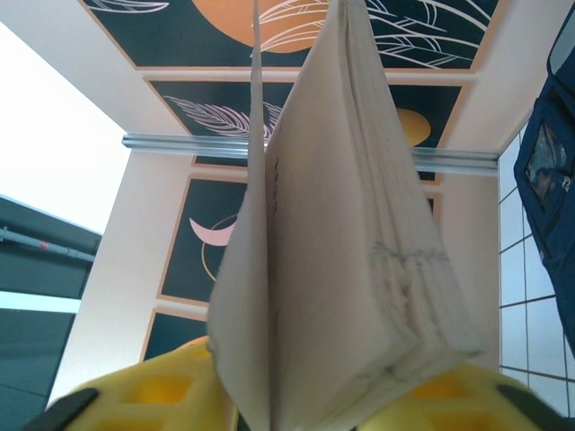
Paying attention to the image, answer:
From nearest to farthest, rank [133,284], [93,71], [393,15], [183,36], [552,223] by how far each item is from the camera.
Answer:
[552,223], [393,15], [183,36], [93,71], [133,284]

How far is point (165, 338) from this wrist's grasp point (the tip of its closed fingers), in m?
0.812

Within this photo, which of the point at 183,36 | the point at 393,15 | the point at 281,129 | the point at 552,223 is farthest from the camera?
the point at 183,36

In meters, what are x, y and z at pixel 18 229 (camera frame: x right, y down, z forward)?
(-1.572, 0.059, 2.053)

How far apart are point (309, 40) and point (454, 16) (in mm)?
210

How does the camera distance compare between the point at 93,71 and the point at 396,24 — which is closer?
the point at 396,24

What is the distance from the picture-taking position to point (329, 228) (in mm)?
73

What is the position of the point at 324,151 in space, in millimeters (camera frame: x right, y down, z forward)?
(8, -15, 80)

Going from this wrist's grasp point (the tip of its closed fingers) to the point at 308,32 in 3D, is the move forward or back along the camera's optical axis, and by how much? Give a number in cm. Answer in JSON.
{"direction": "forward", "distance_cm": 45.7}

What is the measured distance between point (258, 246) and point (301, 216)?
0.045 feet

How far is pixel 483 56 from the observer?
53.0cm

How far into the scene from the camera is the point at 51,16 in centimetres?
59.3

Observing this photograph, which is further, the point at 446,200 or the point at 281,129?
the point at 446,200

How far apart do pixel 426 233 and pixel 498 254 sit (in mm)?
723

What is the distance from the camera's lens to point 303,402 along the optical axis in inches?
2.77

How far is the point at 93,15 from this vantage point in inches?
22.70

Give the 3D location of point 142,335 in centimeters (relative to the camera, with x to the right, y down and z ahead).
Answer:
(-34.1, 27.3, 83.0)

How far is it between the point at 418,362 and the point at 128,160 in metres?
1.076

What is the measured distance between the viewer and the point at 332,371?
63 mm

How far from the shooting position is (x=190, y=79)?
0.703 m

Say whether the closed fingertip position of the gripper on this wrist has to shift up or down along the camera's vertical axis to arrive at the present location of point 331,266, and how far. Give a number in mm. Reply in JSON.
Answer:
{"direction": "up", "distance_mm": 25}

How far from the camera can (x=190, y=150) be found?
95.8 centimetres

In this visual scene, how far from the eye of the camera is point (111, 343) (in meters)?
0.839

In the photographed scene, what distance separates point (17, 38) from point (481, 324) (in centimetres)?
105.4

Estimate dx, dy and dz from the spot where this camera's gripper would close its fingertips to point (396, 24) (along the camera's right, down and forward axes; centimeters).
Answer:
(15.6, -31.5, 41.4)

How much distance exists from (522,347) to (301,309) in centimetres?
60.2

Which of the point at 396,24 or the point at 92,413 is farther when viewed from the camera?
the point at 396,24
